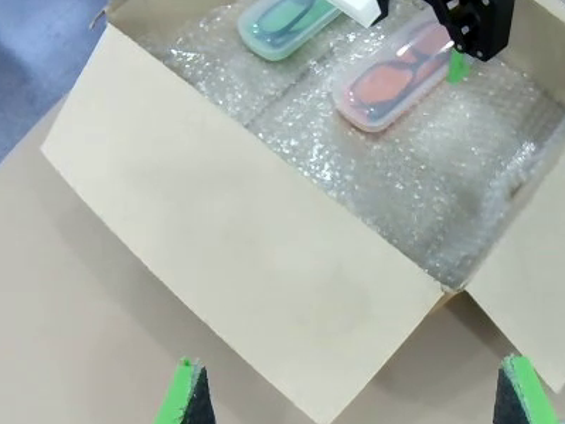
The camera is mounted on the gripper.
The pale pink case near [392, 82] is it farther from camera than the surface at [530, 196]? Yep
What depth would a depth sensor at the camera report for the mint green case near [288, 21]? Around 18.2 inches
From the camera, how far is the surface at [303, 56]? Around 18.7 inches
